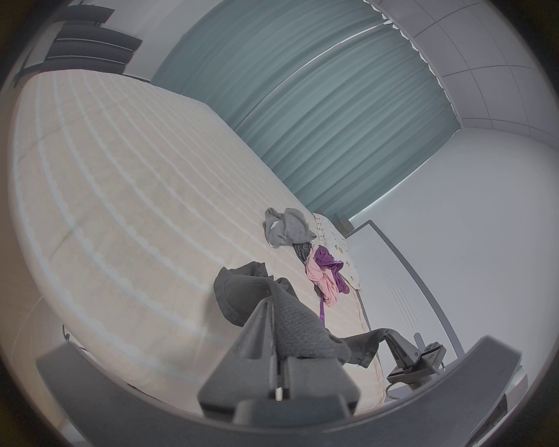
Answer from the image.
Is the point at <385, 303> located more distant from the camera compared to the point at <275, 242>? (Y/N)
Y
how far away is the point at <311, 237> from the camera in this shot
Measure in centimetres.
approx. 72.9cm
Is the camera more than 60cm away from the point at <161, 159>? (Y/N)
N
Guess how far the point at <361, 185> is from the lens. Measure in centimetres.
approx. 161.4cm
what depth is the point at <332, 207> at
Measure in centimetres.
approx. 178.0cm
